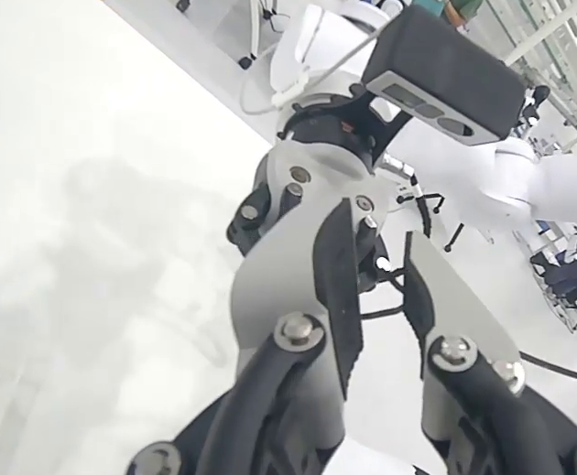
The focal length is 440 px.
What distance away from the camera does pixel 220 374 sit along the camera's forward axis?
406 millimetres

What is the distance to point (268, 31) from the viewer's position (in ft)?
9.30

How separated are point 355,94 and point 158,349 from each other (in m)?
0.26

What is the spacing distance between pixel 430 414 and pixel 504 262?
4.22 meters

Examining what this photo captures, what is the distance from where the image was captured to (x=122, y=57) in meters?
0.58

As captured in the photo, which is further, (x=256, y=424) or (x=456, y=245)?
(x=456, y=245)

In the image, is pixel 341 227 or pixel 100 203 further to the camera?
pixel 100 203

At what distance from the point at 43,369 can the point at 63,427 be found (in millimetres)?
41

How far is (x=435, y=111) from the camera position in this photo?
0.19 metres

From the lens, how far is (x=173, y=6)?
221.7 centimetres

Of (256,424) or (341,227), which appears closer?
(256,424)

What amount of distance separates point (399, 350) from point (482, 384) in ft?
6.38

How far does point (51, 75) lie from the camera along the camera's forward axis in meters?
0.47

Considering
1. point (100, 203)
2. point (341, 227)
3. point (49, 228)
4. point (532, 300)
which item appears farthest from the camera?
point (532, 300)

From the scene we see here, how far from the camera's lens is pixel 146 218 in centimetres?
45.5

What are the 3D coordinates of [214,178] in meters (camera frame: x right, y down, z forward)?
(-0.089, -0.074, 0.572)

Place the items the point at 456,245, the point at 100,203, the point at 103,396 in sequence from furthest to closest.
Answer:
the point at 456,245, the point at 100,203, the point at 103,396

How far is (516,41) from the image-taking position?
5139 mm

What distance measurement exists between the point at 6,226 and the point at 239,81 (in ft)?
6.72

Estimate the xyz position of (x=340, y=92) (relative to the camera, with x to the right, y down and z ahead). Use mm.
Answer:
(32, -90, 271)

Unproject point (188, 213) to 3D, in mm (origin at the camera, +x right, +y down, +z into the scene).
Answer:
(-106, -26, 501)

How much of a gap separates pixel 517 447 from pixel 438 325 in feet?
0.11

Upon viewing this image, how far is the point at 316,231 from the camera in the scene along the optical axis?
0.12 metres
